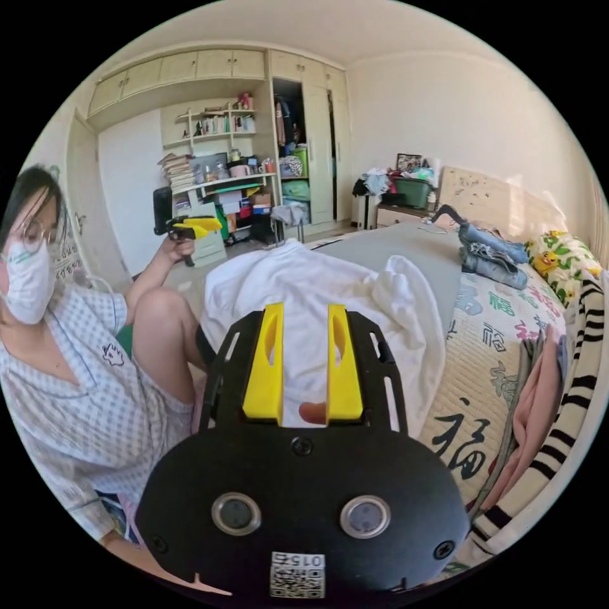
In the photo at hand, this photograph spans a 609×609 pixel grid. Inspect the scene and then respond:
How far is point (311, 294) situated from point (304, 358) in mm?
181

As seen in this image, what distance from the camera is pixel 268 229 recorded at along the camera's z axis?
2314mm

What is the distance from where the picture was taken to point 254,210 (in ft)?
7.328

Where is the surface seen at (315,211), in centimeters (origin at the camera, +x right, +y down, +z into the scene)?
(15.0, -156.7, 264.1)

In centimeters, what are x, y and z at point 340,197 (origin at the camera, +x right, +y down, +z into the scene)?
(59.3, -189.6, 268.2)

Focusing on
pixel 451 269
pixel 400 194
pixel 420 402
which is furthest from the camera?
pixel 400 194

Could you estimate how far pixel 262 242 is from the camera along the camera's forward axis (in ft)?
8.164

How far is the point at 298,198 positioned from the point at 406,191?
5.066ft

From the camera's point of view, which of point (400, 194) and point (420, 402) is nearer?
point (420, 402)

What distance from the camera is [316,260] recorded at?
1.872 feet

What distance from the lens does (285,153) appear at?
2.007m

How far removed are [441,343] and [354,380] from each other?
32.0cm

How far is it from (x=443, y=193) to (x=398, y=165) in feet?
2.635

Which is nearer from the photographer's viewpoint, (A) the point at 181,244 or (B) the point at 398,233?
(A) the point at 181,244

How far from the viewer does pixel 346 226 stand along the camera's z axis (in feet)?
10.108

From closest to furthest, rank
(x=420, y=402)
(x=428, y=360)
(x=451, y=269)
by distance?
(x=420, y=402) → (x=428, y=360) → (x=451, y=269)

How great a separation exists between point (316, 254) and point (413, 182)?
2.066 metres

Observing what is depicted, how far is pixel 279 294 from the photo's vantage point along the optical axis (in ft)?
1.408

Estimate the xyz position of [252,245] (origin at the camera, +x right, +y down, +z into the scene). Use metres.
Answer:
(-0.802, -0.940, 2.511)

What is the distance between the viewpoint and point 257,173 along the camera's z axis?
2.024 meters

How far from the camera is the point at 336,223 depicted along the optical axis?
2948 millimetres

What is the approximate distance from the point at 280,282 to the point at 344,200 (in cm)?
300.8
